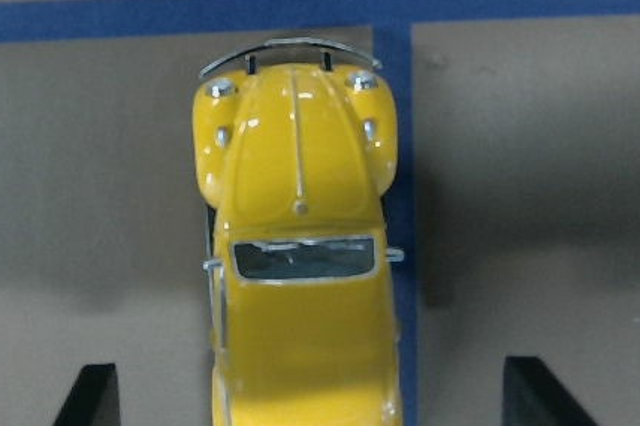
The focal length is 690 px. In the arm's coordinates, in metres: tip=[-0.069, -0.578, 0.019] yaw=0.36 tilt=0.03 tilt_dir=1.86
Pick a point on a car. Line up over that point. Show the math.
Car: at (293, 114)
Going straight down, the gripper lands at: (305, 387)
Offset right in the picture ≈ -0.002 m
Offset up in the picture ≈ 0.064 m
Picture right, in the arm's axes = (cos(yaw), sin(yaw)) = (cos(0.36), sin(0.36)) = (0.936, 0.352)
Picture up, in the arm's axes = (-sin(yaw), cos(yaw)) = (-0.352, 0.936)
Move = offset right · picture right + offset up · picture up = -0.002 · (0.936, 0.352) + 0.064 · (-0.352, 0.936) = (-0.024, 0.059) m
Target = tip + move = (-0.069, -0.578) + (-0.024, 0.059) = (-0.093, -0.519) m
Distance to move = √((-0.024)² + 0.059²) = 0.064 m
Lined up already (within 0.02 m)? 0.064 ≥ 0.02, so no
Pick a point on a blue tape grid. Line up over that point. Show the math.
Blue tape grid: at (389, 5)
Going straight down, the gripper lands at: (305, 387)
Offset right in the picture ≈ 0.025 m
Offset up in the picture ≈ 0.090 m
Picture right, in the arm's axes = (cos(yaw), sin(yaw)) = (cos(0.36), sin(0.36)) = (0.936, 0.352)
Picture up, in the arm's axes = (-sin(yaw), cos(yaw)) = (-0.352, 0.936)
Move = offset right · picture right + offset up · picture up = 0.025 · (0.936, 0.352) + 0.090 · (-0.352, 0.936) = (-0.008, 0.093) m
Target = tip + move = (-0.069, -0.578) + (-0.008, 0.093) = (-0.077, -0.485) m
Distance to move = √((-0.008)² + 0.093²) = 0.093 m
Lined up already (within 0.02 m)? 0.093 ≥ 0.02, so no
